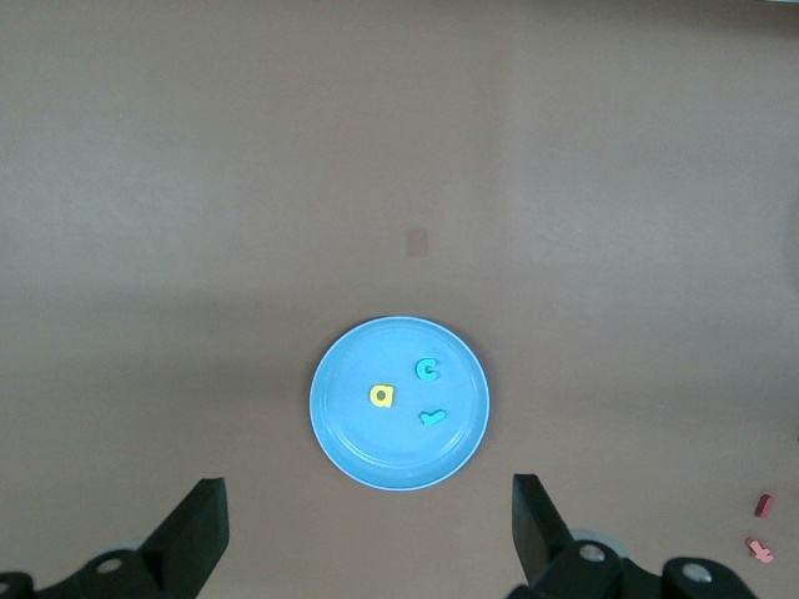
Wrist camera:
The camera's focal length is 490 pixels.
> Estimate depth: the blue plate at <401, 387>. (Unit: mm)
I'd estimate 551 mm.
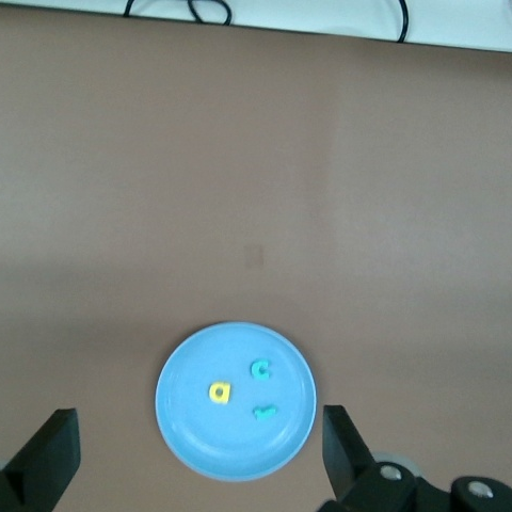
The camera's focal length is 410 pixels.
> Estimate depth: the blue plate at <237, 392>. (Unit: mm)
I'd estimate 528 mm.
